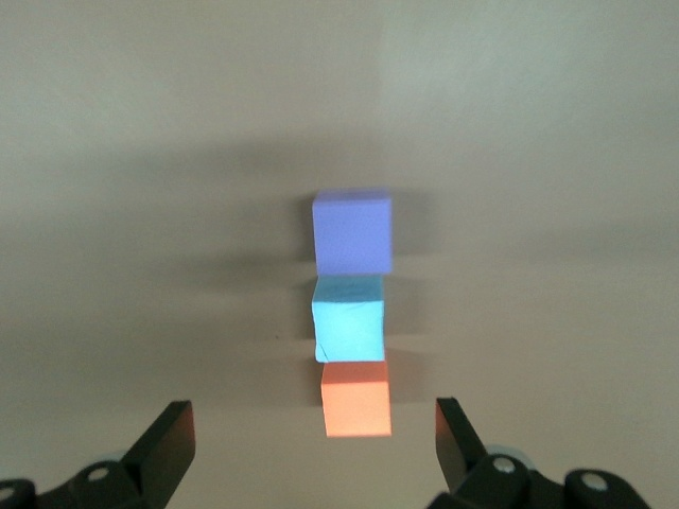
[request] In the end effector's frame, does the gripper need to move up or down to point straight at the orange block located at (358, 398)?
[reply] down
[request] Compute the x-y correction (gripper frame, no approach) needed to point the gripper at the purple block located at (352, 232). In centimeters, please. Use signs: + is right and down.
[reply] (2.1, -5.9)
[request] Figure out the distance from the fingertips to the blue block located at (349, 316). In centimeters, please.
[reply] 18.6
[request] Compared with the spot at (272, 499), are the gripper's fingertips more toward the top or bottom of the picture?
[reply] top
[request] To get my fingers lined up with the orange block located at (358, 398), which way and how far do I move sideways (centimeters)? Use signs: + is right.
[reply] 2.7
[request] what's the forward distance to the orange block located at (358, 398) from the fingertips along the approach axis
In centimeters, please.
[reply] 20.4
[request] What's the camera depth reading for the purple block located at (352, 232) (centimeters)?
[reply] 32.1
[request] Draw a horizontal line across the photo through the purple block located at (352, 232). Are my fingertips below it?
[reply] yes
